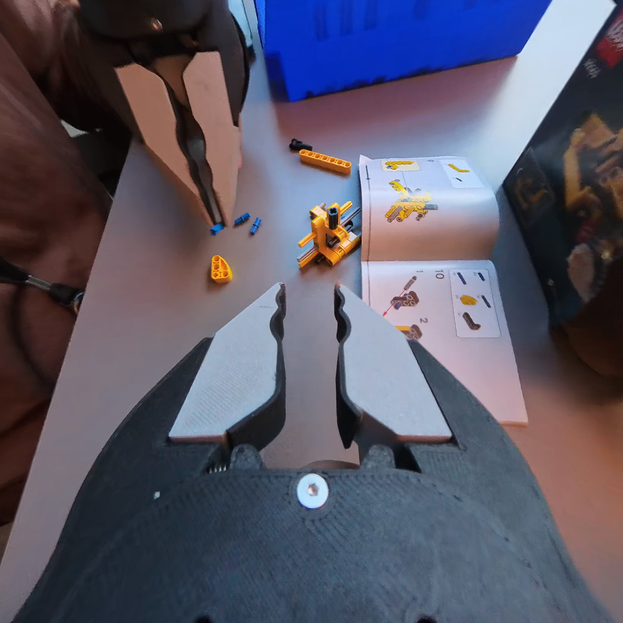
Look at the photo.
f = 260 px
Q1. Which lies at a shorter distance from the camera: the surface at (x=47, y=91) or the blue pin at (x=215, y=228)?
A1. the blue pin at (x=215, y=228)

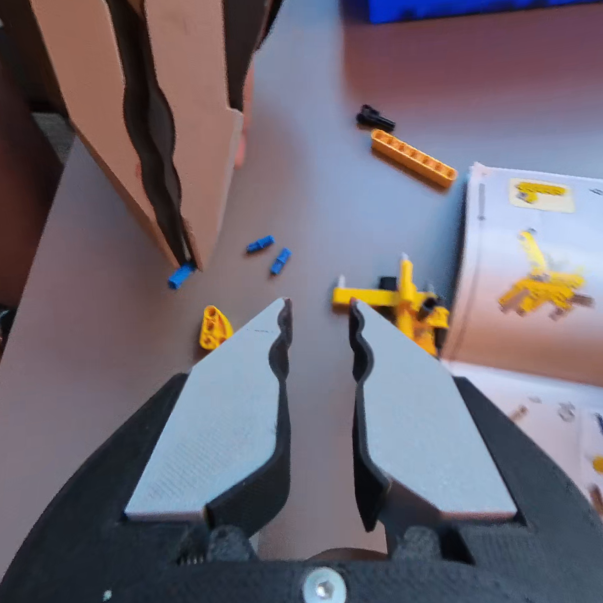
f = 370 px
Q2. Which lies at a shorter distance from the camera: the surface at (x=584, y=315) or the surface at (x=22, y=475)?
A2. the surface at (x=584, y=315)

